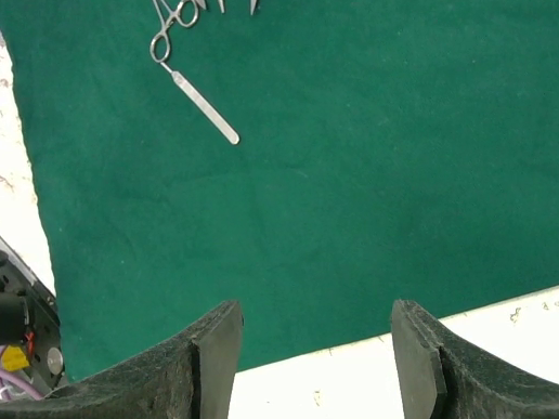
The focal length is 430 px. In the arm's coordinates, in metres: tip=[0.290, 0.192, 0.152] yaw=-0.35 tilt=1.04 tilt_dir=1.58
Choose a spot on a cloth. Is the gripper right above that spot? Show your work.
Cloth: at (457, 153)
Where the gripper would land: (429, 295)
Error right in the image ≈ 0.020 m
Error up in the image ≈ 0.085 m
Image right, in the arm's axes = (cos(yaw), sin(yaw)) = (cos(-0.35), sin(-0.35)) = (0.939, -0.343)
Image up, in the arm's axes = (-sin(yaw), cos(yaw)) = (0.343, 0.939)
Move = error right × image right + error up × image up = 0.020 × (0.939, -0.343) + 0.085 × (0.343, 0.939) = (0.048, 0.073) m
New position = tip + move = (0.290, 0.192) + (0.048, 0.073) = (0.338, 0.265) m
Distance to move = √(0.048² + 0.073²) = 0.087 m
Lined up (within 0.02 m)? 0.087 ≥ 0.02, so no
